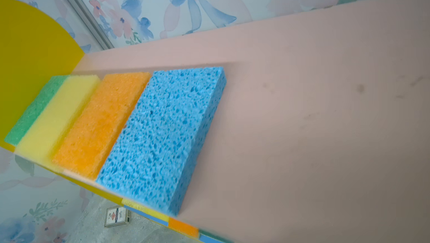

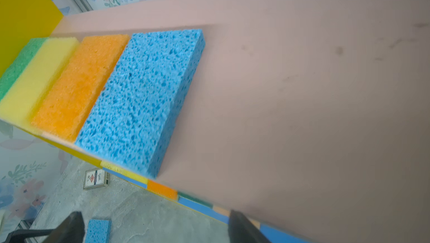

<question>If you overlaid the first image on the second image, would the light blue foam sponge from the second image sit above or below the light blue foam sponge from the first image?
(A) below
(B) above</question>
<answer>(B) above</answer>
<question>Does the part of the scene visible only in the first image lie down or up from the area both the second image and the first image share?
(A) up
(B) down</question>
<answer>(A) up</answer>
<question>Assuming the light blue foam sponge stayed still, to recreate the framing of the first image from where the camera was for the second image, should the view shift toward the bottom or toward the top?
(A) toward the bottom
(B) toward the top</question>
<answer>(B) toward the top</answer>
